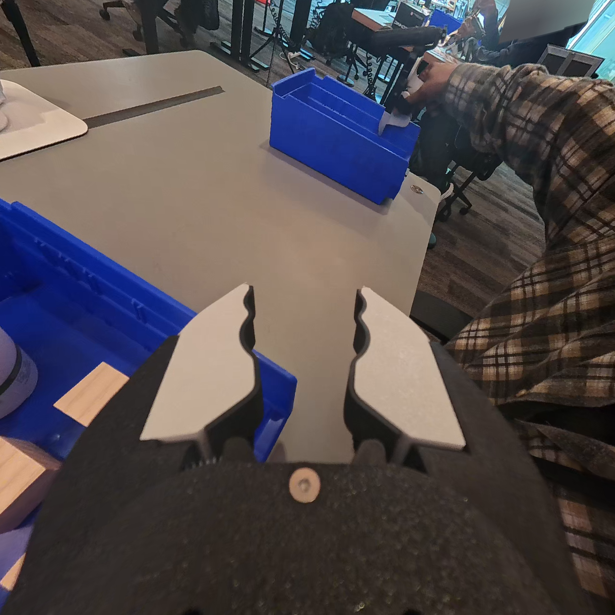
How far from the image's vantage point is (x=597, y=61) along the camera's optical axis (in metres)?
1.090

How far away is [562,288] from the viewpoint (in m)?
0.306

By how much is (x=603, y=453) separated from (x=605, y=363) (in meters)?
0.075

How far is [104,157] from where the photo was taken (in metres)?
0.380

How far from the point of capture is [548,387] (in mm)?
253

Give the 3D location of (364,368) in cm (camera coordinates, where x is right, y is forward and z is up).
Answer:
(1.7, 7.9, -1.9)

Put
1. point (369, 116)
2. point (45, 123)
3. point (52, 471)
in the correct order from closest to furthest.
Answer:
point (52, 471)
point (45, 123)
point (369, 116)

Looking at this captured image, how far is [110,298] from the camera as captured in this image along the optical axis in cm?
21.9

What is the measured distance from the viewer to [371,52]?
1.453 metres

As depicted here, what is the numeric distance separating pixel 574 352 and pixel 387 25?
1.823m

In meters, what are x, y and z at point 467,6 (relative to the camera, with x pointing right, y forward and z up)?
(2.140, 3.451, 4.025)

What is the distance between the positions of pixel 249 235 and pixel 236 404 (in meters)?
0.351

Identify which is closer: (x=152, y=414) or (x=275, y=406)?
(x=152, y=414)

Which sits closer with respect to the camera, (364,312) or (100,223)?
(364,312)

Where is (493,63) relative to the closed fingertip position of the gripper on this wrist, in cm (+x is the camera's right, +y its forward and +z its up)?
(93.8, 115.9, 122.3)

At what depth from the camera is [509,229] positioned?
2505 mm

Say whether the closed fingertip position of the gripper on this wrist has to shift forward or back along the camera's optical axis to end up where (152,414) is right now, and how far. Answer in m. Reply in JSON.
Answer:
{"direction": "back", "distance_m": 0.079}

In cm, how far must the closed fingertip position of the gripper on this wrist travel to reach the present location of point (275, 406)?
12.1

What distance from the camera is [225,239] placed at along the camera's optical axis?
14.46 inches

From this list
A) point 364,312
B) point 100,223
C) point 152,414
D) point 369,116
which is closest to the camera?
point 152,414

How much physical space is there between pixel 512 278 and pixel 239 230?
238.0cm

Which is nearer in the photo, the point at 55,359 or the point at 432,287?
the point at 55,359

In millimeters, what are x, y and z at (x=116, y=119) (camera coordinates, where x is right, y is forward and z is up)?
(-322, 436, 318)

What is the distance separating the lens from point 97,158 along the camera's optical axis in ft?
1.233

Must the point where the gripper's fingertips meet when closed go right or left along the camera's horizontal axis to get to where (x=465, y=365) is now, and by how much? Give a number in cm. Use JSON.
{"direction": "right", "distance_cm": 23.3}

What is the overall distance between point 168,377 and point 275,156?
0.559 m

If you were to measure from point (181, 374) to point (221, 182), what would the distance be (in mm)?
435
